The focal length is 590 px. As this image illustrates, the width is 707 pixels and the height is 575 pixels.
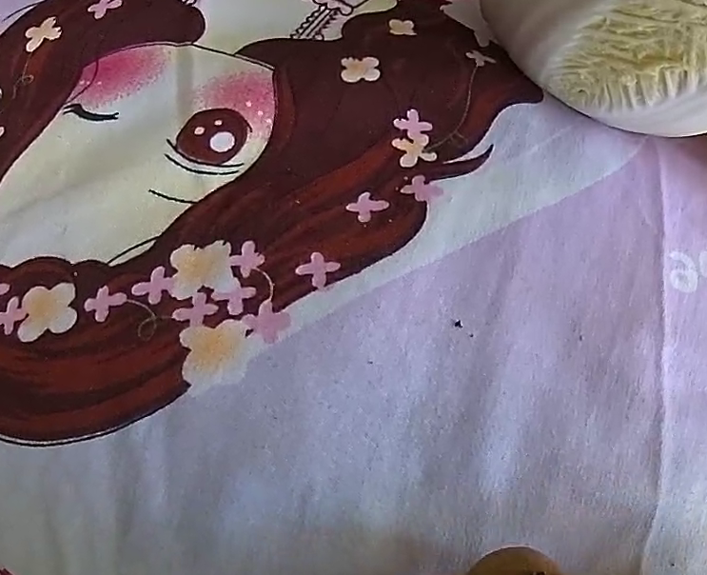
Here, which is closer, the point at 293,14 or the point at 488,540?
the point at 488,540

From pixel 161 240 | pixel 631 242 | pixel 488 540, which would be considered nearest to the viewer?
pixel 488 540

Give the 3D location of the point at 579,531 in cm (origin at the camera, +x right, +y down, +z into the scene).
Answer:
(5.6, 6.1, 12.9)

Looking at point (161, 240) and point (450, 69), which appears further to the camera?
point (450, 69)

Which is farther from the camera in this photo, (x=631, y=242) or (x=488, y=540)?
(x=631, y=242)

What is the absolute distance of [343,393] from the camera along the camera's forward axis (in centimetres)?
13.6

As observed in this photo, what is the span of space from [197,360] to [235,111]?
0.07m

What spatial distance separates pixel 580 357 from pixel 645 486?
0.133 ft

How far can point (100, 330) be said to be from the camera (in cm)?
13.4

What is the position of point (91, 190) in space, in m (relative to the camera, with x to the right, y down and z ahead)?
(-0.073, -0.030, 0.149)

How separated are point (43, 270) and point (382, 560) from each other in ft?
0.37

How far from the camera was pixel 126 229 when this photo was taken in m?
0.15

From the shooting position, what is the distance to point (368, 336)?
14.2 cm

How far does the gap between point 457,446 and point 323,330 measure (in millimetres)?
43

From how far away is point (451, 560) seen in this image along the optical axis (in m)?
0.12

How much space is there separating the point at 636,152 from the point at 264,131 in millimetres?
123

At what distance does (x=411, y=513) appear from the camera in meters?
0.13

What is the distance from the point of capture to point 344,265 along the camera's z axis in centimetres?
14.9

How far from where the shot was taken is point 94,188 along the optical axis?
150 mm

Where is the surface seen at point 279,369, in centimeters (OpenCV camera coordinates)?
(-1.8, 1.9, 13.6)

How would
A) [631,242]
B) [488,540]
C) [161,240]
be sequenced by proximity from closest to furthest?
[488,540], [161,240], [631,242]

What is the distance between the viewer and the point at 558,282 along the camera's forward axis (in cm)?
15.7

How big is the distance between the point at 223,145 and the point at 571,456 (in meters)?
0.13
